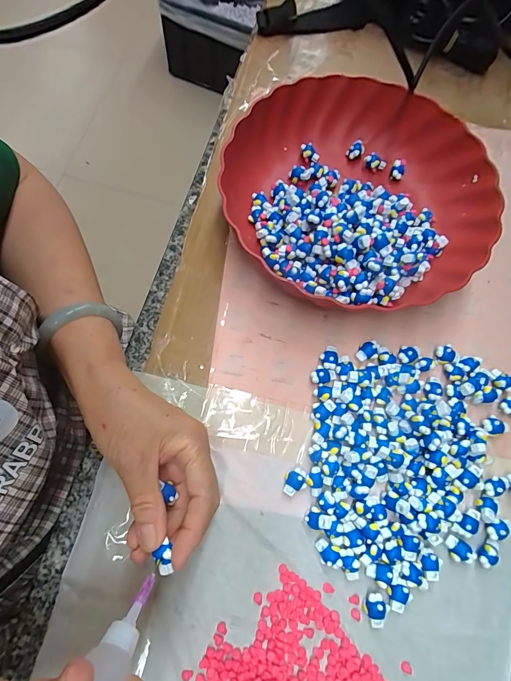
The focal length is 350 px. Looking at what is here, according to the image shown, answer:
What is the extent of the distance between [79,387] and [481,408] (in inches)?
12.81

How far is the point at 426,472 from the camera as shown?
0.27 m

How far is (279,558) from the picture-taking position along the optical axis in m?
0.24

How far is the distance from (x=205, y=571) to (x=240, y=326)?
201 mm

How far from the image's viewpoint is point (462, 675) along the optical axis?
9.06 inches

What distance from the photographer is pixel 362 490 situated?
253 millimetres

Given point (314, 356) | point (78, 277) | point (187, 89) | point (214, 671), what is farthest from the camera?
point (187, 89)

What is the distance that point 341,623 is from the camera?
23.2 cm

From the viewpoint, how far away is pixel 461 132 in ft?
1.25

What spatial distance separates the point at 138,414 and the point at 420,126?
15.51 inches

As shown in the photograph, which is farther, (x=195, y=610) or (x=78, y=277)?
(x=78, y=277)

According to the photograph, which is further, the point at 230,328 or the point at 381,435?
the point at 230,328

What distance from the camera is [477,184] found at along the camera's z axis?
0.37 m

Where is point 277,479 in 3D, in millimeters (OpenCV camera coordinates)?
(17, 113, 269)

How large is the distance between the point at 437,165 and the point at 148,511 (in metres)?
0.42

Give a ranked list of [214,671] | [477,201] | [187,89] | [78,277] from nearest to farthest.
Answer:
[214,671]
[78,277]
[477,201]
[187,89]

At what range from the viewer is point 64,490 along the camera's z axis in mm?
293

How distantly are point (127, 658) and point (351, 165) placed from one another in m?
0.46

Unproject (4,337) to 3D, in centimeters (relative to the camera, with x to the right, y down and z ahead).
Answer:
(-15.6, 0.0, 20.6)

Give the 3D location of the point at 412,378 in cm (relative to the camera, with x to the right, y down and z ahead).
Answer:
(13.0, 3.6, 30.2)

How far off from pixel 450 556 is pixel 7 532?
12.63 inches

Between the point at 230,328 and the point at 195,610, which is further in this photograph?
the point at 230,328

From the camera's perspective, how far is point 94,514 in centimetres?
24.0
